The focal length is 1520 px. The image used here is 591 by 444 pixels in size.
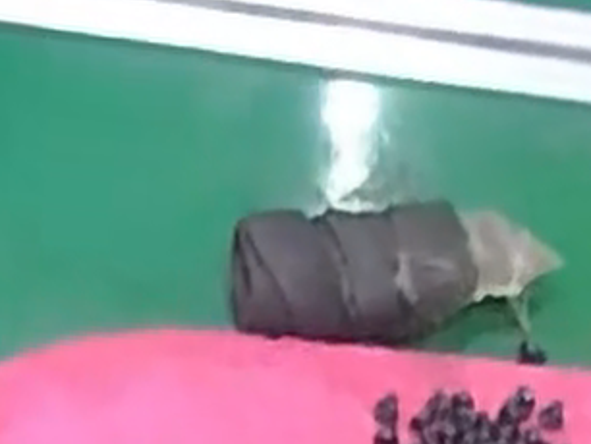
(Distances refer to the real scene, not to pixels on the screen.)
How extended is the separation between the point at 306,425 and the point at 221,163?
0.094 meters

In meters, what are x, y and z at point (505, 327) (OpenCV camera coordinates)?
(0.046, 0.023, 0.340)

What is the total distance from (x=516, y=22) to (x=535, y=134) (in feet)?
0.154

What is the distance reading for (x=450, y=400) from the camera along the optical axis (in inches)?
12.22

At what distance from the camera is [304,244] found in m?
0.324

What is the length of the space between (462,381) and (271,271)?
4.5cm

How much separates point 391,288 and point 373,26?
117mm

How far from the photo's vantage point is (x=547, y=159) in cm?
38.3

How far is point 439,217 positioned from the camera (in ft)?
1.123

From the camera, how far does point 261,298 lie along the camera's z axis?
0.321m

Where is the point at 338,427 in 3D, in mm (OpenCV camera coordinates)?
(9, 41, 304)

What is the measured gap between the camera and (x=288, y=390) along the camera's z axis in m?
0.311

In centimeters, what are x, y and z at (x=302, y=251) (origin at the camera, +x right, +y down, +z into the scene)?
(0.1, 0.6, 32.2)

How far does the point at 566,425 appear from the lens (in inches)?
12.25

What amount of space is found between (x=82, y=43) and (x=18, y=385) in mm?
120

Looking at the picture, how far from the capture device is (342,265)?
0.321 m

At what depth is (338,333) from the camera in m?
0.323

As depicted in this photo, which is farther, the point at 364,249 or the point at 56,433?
the point at 364,249
